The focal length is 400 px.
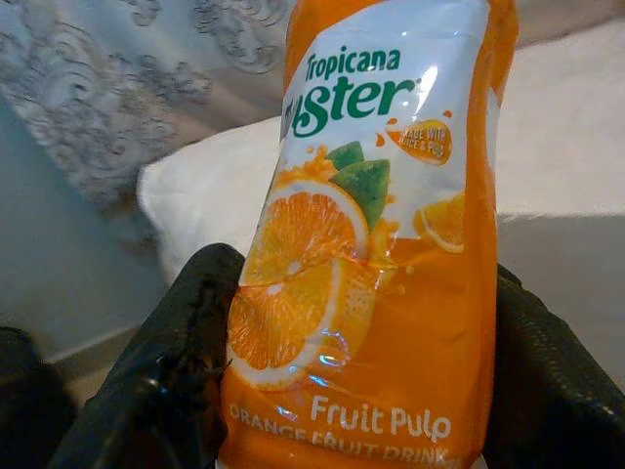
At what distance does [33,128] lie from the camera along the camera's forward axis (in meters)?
0.505

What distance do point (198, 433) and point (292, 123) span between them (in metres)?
0.057

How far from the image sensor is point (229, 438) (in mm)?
65

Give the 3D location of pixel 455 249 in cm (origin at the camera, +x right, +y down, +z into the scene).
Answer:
(2.3, 0.3, 6.5)

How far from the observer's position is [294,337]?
0.063 m

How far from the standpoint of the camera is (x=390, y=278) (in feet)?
0.204

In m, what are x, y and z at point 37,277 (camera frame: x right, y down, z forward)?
(-0.554, 0.093, 0.799)

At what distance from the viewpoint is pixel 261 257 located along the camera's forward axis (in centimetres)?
7.3

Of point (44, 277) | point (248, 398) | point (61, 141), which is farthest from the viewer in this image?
point (44, 277)

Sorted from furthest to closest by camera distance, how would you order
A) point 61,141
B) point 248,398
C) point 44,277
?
point 44,277
point 61,141
point 248,398

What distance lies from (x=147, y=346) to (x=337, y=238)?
1.35 inches

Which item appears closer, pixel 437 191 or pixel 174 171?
pixel 437 191

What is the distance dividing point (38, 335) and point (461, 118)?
1008 mm

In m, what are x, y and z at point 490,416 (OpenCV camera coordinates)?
(0.031, 0.032, 0.069)

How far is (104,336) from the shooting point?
2.928 feet

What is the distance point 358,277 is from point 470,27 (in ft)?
0.164

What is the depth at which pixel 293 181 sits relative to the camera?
0.241 ft

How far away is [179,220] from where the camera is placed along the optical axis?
19.09 inches

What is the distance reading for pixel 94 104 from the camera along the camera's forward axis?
0.518 metres

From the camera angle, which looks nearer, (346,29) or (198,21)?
(346,29)

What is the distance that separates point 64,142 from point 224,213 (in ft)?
0.802

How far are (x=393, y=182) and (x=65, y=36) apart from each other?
592 mm

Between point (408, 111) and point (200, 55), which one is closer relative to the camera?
point (408, 111)
